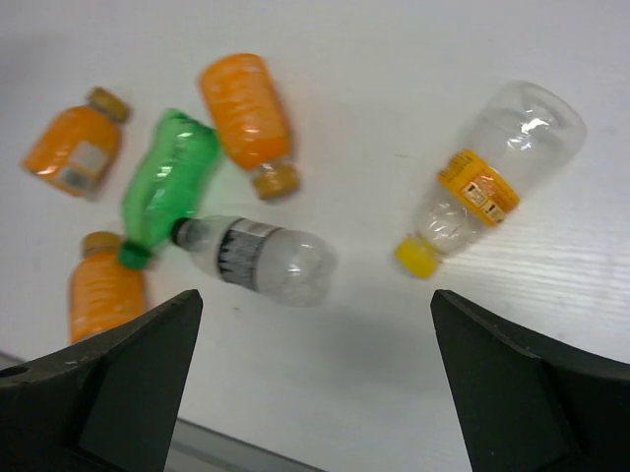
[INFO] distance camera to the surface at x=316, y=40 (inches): 14.6
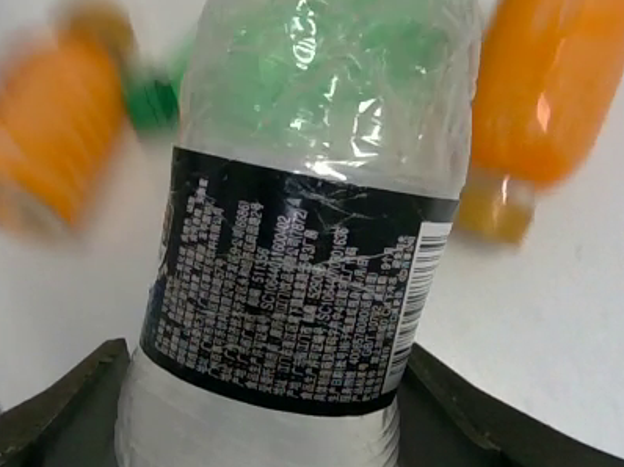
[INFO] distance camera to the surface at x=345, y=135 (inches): 4.2
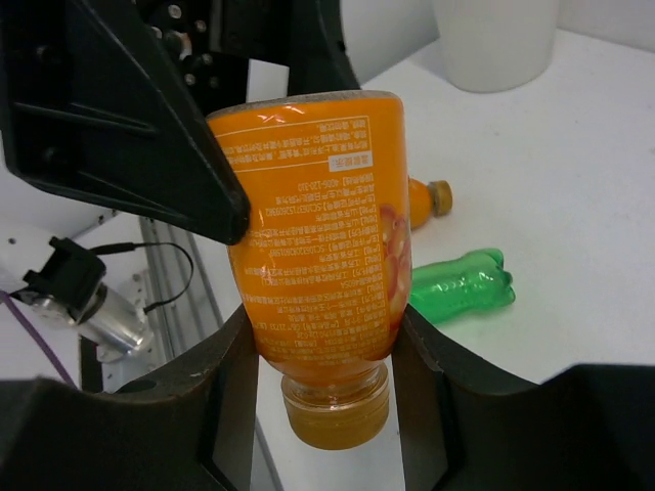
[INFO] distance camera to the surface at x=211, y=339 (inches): 4.2
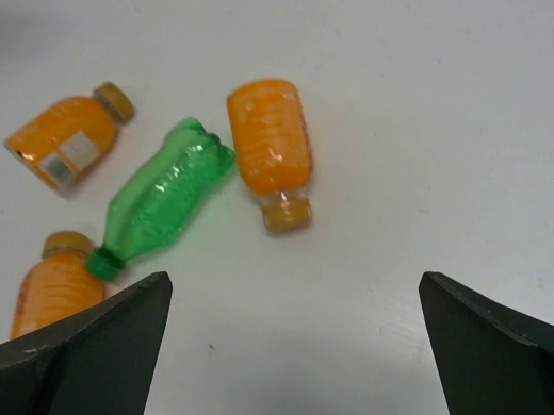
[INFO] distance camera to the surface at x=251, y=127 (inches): 13.3
